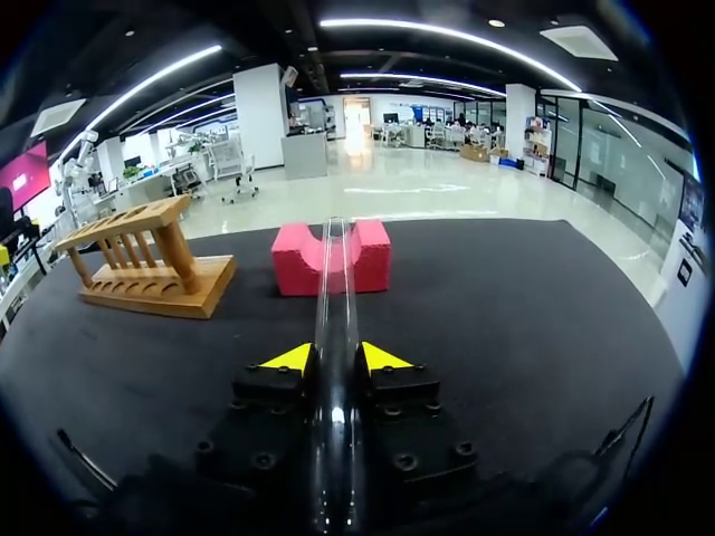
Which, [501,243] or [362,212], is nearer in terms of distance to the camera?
[501,243]

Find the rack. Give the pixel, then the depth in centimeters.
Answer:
(151, 262), 18.8 centimeters

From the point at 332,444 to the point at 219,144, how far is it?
3482 millimetres

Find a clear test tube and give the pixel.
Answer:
(336, 285)

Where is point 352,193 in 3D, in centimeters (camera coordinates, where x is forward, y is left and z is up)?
(292.4, -11.4, 84.1)

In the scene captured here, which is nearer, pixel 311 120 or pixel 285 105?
pixel 285 105

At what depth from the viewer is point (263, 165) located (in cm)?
460.0

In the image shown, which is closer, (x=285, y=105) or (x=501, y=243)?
(x=501, y=243)

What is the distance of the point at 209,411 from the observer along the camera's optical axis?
0.298 ft

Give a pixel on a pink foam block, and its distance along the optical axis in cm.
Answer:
[296, 260], 15.4 cm

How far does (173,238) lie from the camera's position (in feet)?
0.426

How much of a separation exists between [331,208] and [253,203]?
3.533 feet

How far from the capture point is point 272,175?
410.0 centimetres

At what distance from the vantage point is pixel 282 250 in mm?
151

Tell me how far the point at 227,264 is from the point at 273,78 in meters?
5.308

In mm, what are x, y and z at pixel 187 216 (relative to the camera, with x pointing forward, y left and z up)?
(2764, 2201, 618)

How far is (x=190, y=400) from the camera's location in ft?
0.310

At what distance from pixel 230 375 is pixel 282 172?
4633 mm

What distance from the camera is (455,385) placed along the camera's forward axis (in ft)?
0.333

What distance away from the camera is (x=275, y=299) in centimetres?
16.7
